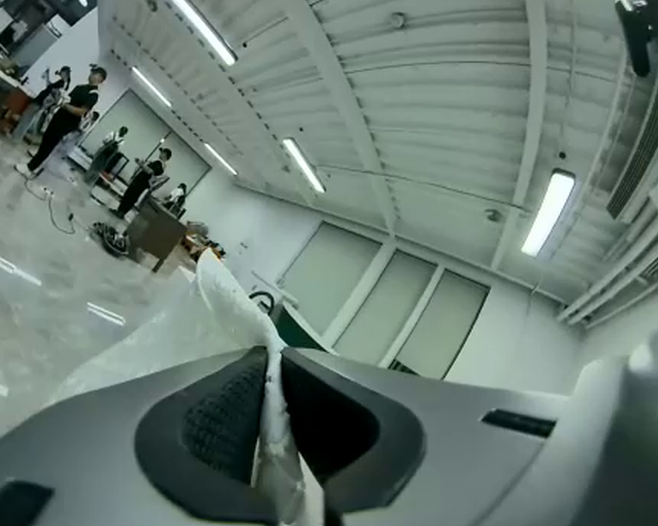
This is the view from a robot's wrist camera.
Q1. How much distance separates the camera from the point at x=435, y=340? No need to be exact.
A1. 3.4 metres

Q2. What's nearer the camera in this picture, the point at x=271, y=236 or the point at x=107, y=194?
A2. the point at x=107, y=194

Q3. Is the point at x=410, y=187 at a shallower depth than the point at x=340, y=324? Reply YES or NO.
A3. YES

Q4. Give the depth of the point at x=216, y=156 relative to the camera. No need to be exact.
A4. 5.2 metres

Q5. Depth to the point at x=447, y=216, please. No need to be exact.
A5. 3.2 metres

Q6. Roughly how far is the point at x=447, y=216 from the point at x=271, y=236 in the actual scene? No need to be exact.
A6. 3.8 metres

